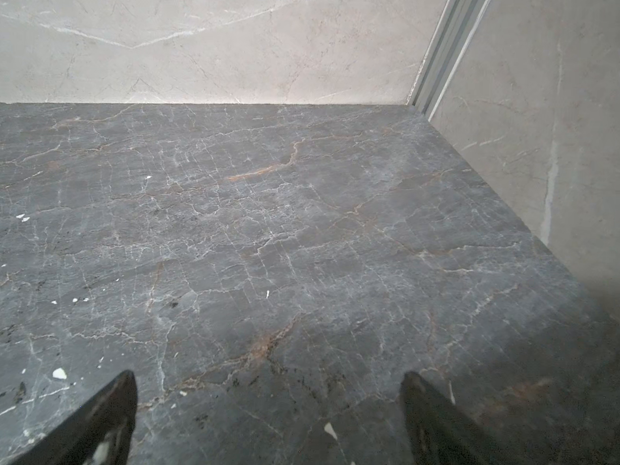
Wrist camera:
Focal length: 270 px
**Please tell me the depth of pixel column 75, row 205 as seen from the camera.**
Roughly 8.5 inches.

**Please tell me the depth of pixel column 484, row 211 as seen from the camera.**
Roughly 11.8 inches.

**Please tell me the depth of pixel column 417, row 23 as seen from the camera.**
Roughly 16.0 inches.

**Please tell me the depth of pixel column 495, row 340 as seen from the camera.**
Roughly 8.2 inches.

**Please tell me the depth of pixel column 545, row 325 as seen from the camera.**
Roughly 8.8 inches.

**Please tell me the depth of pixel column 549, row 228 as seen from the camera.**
Roughly 13.2 inches.

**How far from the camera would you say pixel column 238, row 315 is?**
Estimated at 7.1 inches.

